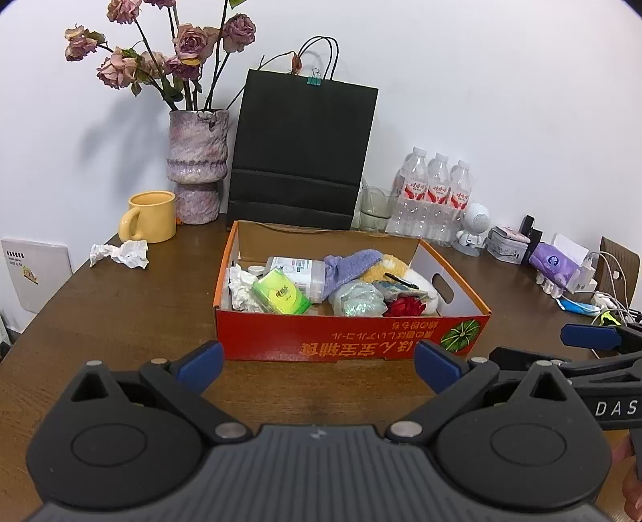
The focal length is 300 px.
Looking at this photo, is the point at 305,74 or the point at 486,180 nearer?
the point at 305,74

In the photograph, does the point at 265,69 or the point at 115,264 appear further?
the point at 265,69

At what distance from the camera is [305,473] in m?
0.047

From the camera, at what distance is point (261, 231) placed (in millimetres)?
477

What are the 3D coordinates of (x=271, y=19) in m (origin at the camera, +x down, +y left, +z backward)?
(-0.550, 0.106, -0.486)

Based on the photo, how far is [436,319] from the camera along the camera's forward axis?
0.318 m

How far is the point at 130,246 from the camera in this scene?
44.4 centimetres

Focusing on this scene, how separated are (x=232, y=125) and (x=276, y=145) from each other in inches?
5.96

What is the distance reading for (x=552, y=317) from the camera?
50.7cm

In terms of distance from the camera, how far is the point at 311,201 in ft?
1.945

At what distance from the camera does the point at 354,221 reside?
28.77 inches

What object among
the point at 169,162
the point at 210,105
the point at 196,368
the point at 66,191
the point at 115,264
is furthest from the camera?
the point at 66,191

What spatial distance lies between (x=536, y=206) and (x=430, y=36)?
0.596 meters

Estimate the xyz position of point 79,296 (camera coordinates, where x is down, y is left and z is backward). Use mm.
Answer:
(40, 350, -334)

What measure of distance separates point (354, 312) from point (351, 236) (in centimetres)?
18.9

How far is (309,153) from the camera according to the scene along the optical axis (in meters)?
0.549

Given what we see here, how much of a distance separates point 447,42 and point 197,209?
71.0 centimetres

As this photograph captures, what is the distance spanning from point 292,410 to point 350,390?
6.8 centimetres

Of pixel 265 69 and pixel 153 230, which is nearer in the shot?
pixel 153 230

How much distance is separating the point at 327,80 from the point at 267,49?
18.1cm

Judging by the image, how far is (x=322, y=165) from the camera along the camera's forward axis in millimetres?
560

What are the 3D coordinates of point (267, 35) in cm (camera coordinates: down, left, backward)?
(-51.2, 11.5, -50.7)

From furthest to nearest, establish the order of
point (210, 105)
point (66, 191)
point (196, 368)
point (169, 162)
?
point (66, 191)
point (169, 162)
point (210, 105)
point (196, 368)
